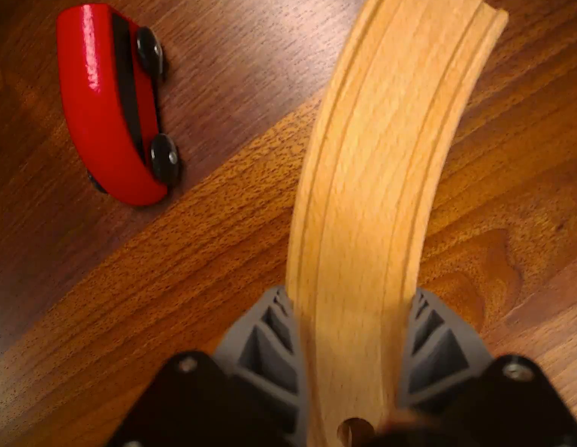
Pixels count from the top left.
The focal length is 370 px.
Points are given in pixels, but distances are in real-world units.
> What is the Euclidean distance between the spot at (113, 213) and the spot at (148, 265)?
27 mm
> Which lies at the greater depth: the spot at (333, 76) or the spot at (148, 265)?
the spot at (148, 265)
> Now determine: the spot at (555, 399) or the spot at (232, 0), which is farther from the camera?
the spot at (232, 0)
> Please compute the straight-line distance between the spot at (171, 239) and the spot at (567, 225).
173 mm
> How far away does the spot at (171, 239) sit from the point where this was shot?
162 mm
